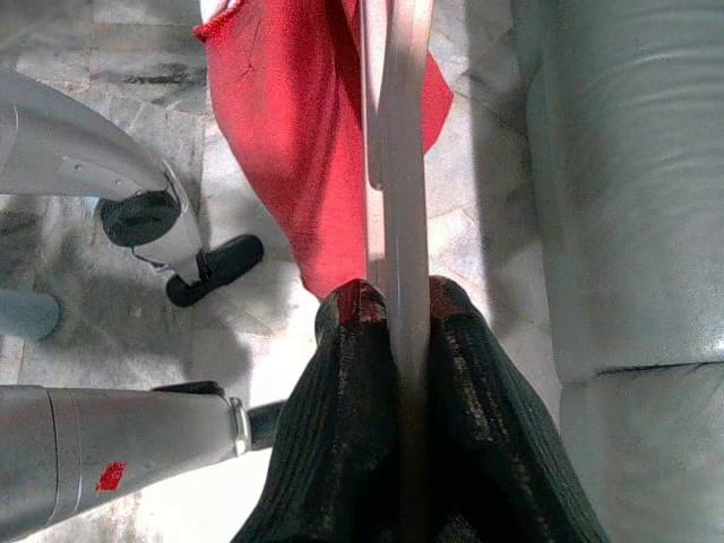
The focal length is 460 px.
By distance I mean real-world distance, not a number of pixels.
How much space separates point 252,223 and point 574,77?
563mm

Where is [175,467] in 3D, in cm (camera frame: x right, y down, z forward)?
(-14.7, 15.6, 35.5)

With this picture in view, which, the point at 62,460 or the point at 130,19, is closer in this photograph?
the point at 62,460

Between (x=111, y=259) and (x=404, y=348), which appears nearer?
(x=404, y=348)

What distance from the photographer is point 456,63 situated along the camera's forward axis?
94.7cm

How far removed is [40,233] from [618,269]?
0.950 metres

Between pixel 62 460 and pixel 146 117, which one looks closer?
pixel 62 460

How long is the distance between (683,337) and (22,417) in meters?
0.502

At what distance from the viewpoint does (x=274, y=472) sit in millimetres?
58

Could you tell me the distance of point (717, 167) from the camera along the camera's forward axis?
1.418 ft

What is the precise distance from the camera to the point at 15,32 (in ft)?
3.267

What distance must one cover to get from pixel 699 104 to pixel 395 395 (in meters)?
0.542

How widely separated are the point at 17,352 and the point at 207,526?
17.51 inches

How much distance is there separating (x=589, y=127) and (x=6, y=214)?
3.281 ft

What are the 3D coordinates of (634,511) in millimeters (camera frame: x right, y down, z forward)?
(256, 231, 431)

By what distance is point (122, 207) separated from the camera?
1.528 feet

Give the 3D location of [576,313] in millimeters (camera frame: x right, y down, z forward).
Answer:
(253, 54, 541)

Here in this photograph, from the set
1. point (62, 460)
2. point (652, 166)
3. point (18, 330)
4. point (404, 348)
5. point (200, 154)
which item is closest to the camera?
point (404, 348)

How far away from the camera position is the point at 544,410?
65mm

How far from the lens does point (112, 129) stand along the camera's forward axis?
0.440 metres

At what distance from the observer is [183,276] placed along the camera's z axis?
2.344ft

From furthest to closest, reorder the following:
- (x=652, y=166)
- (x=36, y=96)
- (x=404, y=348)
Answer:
(x=652, y=166) → (x=36, y=96) → (x=404, y=348)

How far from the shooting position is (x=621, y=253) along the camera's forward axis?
1.501ft
